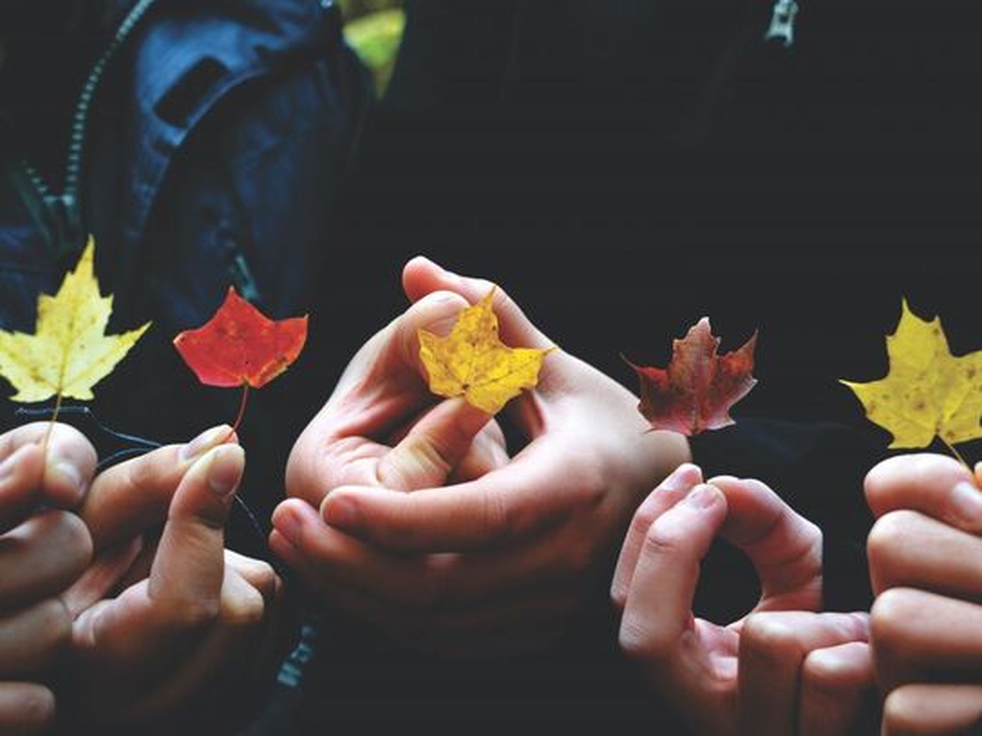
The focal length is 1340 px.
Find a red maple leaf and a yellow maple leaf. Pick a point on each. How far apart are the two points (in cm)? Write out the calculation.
Red maple leaf: at (241, 346), depth ≈ 49.7 cm
Yellow maple leaf: at (480, 360), depth ≈ 48.6 cm
Gap across the image ≈ 8.9 cm
Depth gap = 49.7 - 48.6 = 1.1 cm
Straight-line distance = sqrt(gap across the image^2 + depth gap^2) = sqrt(8.9^2 + 1.1^2) = 9.0 cm
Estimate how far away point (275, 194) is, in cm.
71.6
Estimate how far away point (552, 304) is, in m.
0.689
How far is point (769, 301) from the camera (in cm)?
66.6
